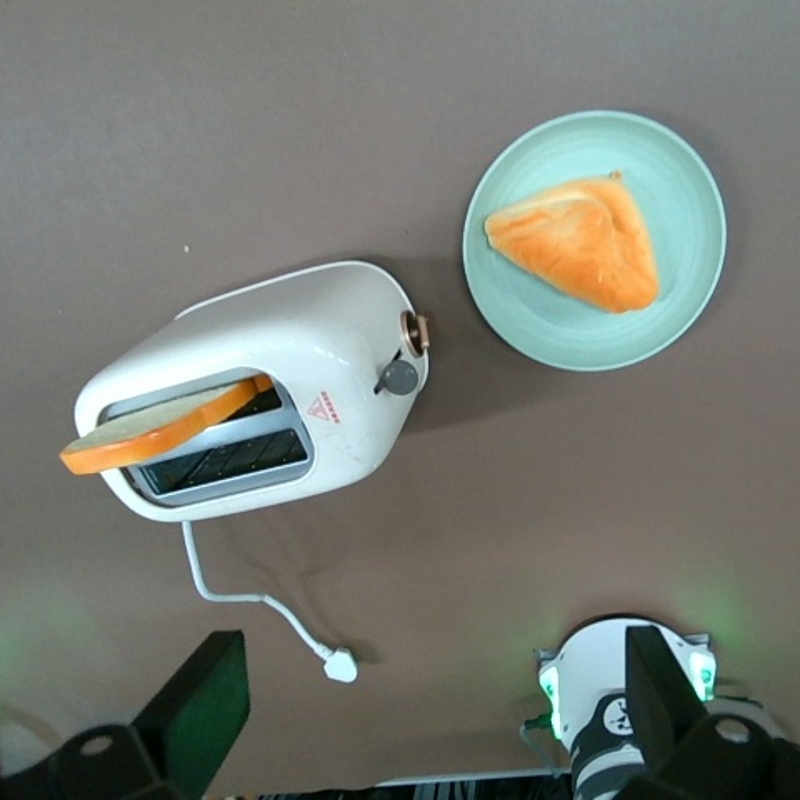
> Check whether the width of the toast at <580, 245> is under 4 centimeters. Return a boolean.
false
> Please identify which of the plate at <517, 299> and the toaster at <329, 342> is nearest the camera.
the toaster
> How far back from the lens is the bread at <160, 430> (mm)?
approx. 371 millimeters
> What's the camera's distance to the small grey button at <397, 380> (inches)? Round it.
approx. 17 inches
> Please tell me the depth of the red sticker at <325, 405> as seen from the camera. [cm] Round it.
approx. 42 centimeters
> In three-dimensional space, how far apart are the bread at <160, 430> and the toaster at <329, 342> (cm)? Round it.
approx. 11 centimeters
